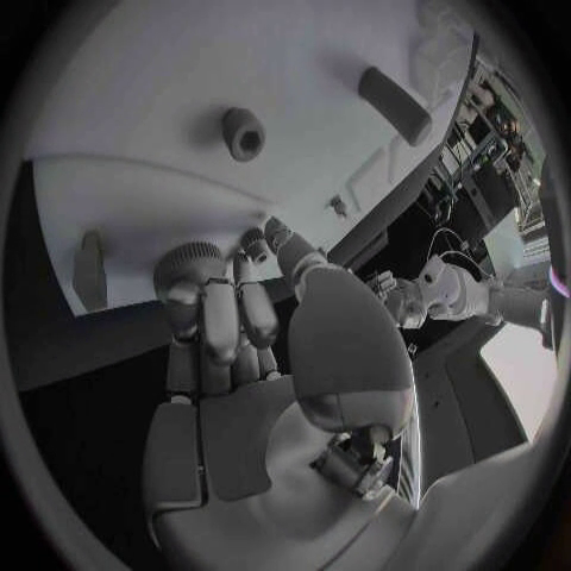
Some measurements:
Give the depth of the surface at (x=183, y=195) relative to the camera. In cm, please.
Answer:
6.8 centimeters
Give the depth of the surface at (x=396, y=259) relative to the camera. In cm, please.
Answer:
257.0 centimeters
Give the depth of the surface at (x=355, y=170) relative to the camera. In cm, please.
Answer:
13.5 centimeters
